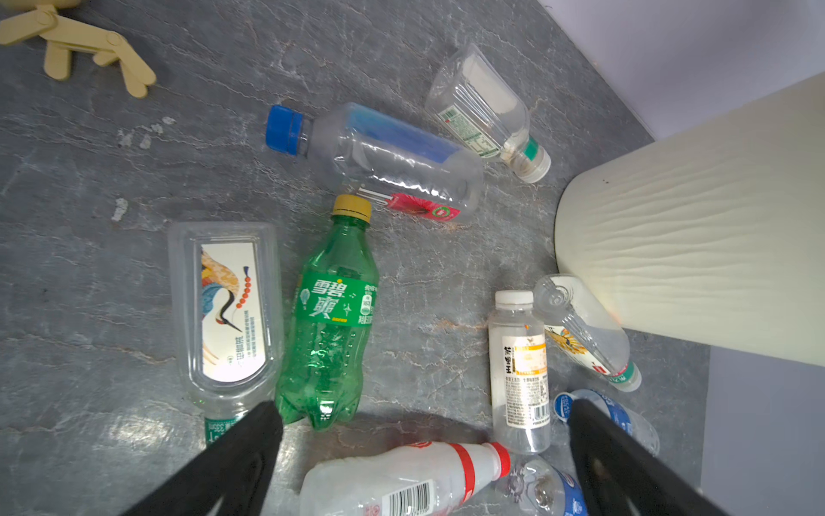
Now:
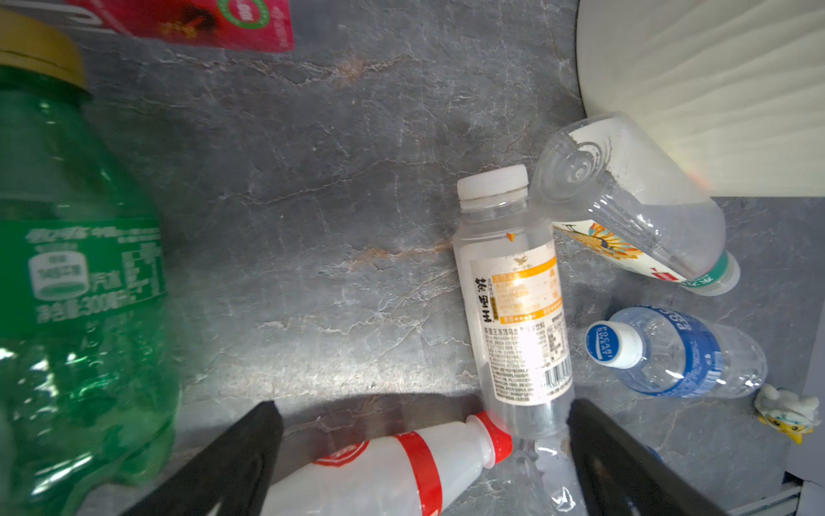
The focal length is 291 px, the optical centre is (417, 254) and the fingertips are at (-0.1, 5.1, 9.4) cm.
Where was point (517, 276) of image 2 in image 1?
[527, 349]
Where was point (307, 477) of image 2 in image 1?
[404, 450]
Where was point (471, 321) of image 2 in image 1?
[493, 376]
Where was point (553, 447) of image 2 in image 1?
[536, 467]
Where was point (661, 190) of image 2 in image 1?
[596, 319]
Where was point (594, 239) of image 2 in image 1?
[562, 338]
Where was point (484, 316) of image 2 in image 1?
[507, 369]
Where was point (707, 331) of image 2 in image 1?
[623, 410]
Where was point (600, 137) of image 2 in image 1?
[567, 285]
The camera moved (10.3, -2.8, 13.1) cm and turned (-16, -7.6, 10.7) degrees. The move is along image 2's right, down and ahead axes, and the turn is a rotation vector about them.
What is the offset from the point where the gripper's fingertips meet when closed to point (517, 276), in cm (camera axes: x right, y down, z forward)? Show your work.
Match in image 1: (527, 349)
Lens distortion: small
Corrected for the turn = (527, 349) rotated by (16, 7.6, -10.7) degrees = (577, 242)
Parallax in x = 577 - 517 = 60 px
Pixels from centre = 577 - 417 = 160 px
Depth = (focal length * move right - pixels from centre * move ahead) / parallax = (291 * 10.3 - 160 * 13.1) / 60 = (2997.3 - 2096) / 60 = 901.3 / 60 = 15.0 cm
Right of the camera = (x - centre x) * depth / focal length = (517 - 417) * 15.0 / 291 = 5.2 cm
Down from the camera = (y - centre y) * depth / focal length = (276 - 254) * 15.0 / 291 = 1.1 cm
Offset = (right, down, depth) - fingertips = (5.2, 1.1, 15.0) - (-0.1, 5.1, 9.4) = (5.3, -4.0, 5.6) cm
Between the fingers? no
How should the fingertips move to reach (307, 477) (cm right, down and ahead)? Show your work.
Match in image 1: (404, 450)
Lens distortion: small
Corrected for the turn = (404, 450) rotated by (16, 7.6, -10.7) degrees = (467, 346)
Parallax in x = 467 - 307 = 160 px
Pixels from centre = 467 - 417 = 50 px
Depth = (focal length * move right - pixels from centre * move ahead) / parallax = (291 * 10.3 - 50 * 13.1) / 160 = (2997.3 - 655) / 160 = 2342.3 / 160 = 14.6 cm
Right of the camera ≈ -5.6 cm
Down from the camera ≈ 10.5 cm
Offset = (right, down, depth) - fingertips = (-5.6, 10.5, 14.6) - (-0.1, 5.1, 9.4) = (-5.5, 5.4, 5.2) cm
Between the fingers? no
